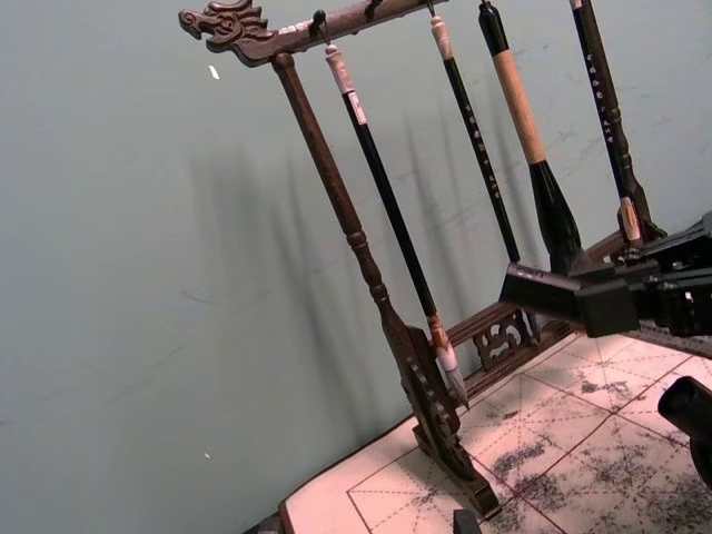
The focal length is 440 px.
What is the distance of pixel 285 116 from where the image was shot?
1.142 feet

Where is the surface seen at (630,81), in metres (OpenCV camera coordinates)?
(0.293, -0.192, 0.467)

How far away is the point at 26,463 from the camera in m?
0.317

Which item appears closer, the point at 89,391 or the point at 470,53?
the point at 89,391

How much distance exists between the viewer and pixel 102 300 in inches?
12.67

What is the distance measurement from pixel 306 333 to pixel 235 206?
0.122 meters

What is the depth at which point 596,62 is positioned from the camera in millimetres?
288

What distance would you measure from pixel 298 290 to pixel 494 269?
19.6 cm

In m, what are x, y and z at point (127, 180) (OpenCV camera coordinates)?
(-0.168, -0.058, 0.318)

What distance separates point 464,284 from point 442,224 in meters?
0.063

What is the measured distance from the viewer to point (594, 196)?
1.524 feet

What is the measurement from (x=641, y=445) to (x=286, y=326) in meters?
0.260

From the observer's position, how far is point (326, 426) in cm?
39.2

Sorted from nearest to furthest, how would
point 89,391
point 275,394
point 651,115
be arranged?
point 89,391
point 275,394
point 651,115

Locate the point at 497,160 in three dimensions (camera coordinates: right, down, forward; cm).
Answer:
(13.5, -9.6, 42.3)

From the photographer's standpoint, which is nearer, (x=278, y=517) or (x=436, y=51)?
(x=278, y=517)

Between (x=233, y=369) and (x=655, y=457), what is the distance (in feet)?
0.968

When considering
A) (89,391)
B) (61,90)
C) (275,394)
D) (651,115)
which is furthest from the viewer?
(651,115)

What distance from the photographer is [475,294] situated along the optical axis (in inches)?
16.90

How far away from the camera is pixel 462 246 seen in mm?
420

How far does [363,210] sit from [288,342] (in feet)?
0.426

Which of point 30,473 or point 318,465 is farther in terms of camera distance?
point 318,465

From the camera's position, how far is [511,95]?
30.4 centimetres
